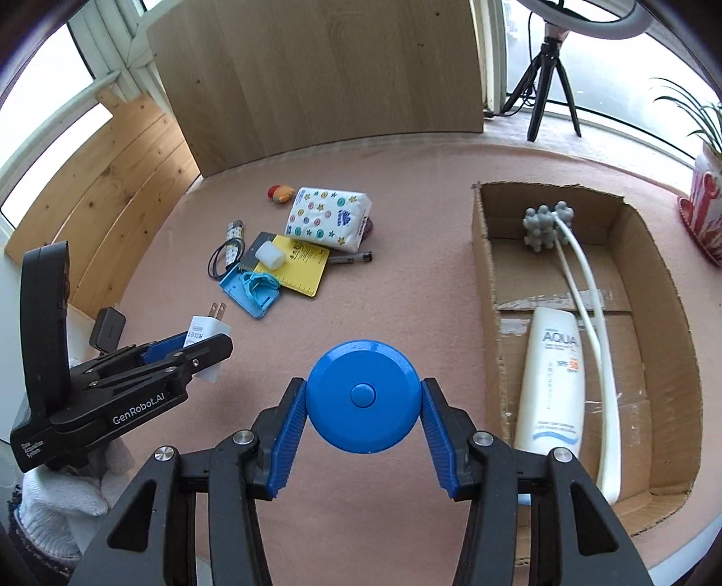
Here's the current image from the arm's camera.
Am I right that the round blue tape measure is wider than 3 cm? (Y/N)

Y

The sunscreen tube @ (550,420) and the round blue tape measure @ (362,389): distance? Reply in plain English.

Straight-line distance, the sunscreen tube @ (550,420) to the round blue tape measure @ (362,389): 11.6 cm.

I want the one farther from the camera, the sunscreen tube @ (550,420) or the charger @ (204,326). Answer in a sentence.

Given the sunscreen tube @ (550,420) and the charger @ (204,326), the farther one from the lens is the charger.

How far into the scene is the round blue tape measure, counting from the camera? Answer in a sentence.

The estimated depth of the round blue tape measure from the camera is 10.8 cm.

